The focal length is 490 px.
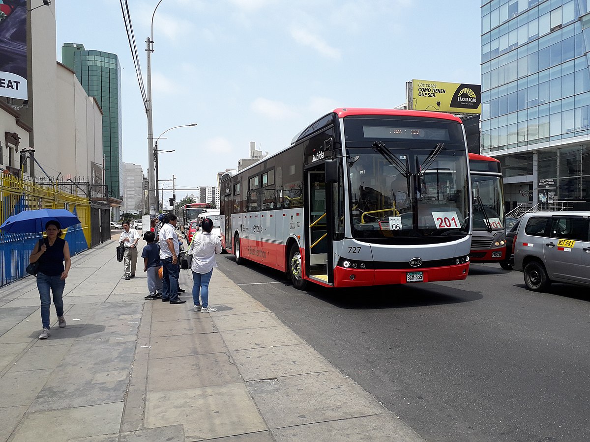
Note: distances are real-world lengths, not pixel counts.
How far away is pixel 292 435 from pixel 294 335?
123 inches

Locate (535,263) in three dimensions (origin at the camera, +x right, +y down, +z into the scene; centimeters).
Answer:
(540, 97, 1091)

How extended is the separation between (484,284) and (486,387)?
777 cm

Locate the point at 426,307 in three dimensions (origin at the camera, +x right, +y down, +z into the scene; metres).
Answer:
(2.47, 1.63, 9.16)

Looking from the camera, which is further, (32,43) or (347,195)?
(32,43)

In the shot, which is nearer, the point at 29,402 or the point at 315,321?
the point at 29,402

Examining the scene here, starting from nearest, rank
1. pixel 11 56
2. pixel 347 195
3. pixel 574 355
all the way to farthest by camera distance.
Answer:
pixel 574 355 < pixel 347 195 < pixel 11 56

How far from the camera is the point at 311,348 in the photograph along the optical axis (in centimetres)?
637

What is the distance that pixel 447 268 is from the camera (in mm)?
9172

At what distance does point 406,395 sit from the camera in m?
4.80

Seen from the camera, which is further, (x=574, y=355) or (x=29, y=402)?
(x=574, y=355)

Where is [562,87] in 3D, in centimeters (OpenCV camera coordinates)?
(2247, -1125, 4078)

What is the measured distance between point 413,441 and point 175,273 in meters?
6.97

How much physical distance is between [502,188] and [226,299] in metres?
9.65

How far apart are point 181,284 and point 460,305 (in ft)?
24.2

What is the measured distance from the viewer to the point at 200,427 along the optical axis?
4.04m

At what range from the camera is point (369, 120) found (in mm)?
9094

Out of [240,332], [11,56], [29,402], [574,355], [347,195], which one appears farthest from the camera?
[11,56]

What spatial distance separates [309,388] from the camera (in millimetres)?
4902

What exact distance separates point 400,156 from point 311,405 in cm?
563

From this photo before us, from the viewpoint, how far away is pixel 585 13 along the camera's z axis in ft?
125

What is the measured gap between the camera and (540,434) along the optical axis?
3.92m

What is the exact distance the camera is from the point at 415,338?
6953 mm
